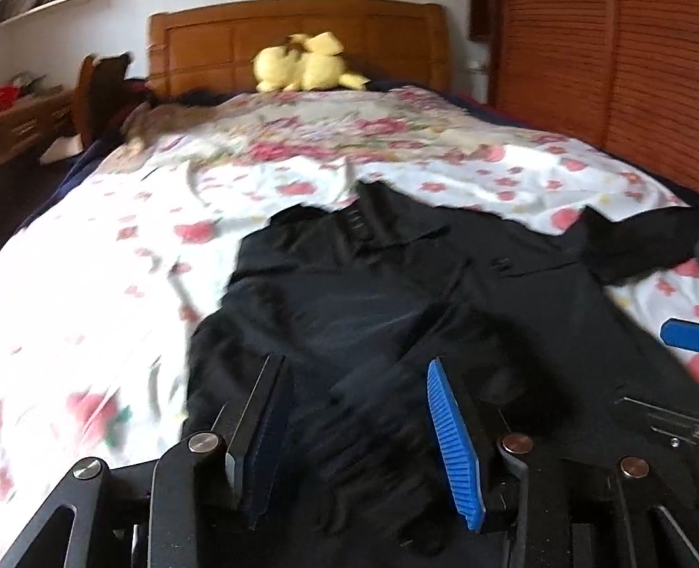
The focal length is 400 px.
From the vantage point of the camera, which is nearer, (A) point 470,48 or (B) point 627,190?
(B) point 627,190

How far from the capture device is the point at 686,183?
765mm

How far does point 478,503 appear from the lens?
0.210 feet

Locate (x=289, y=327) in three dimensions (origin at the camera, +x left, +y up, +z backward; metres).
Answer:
(0.046, -0.034, -0.318)

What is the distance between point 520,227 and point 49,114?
64.48 inches

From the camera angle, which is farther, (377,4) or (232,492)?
(377,4)

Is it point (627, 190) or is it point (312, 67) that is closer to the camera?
point (627, 190)

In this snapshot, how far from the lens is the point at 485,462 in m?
0.07

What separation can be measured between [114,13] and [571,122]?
1.99 meters

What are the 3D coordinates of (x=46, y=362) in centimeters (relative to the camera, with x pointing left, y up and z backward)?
(26.9, -7.5, -28.9)

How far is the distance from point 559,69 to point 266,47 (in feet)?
3.85

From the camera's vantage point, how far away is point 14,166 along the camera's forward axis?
38.34 inches

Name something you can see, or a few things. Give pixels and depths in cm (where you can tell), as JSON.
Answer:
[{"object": "flowered bed", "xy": [56, 316], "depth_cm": 35.2}, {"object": "large black coat", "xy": [396, 290]}, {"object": "wooden wardrobe", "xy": [658, 15], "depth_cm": 67.8}, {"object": "wooden headboard", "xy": [276, 23], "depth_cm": 146.6}]

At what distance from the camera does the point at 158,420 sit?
0.24 metres

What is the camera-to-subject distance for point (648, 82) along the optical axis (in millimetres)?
805

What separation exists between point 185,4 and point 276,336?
1813mm

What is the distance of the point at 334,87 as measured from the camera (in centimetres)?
146.4

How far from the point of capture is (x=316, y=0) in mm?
1458
